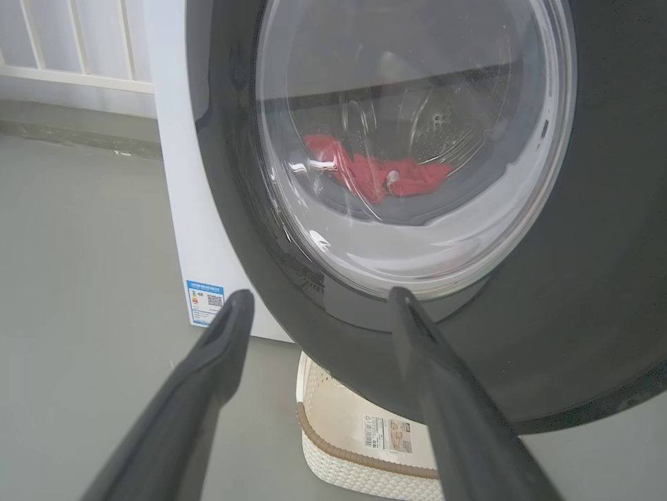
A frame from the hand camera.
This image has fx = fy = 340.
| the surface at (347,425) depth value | 56.2cm |
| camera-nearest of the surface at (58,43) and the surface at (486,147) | The surface at (486,147) |
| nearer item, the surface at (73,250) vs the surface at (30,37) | The surface at (73,250) |
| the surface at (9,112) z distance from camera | 114.9cm |
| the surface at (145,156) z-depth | 118.2cm |
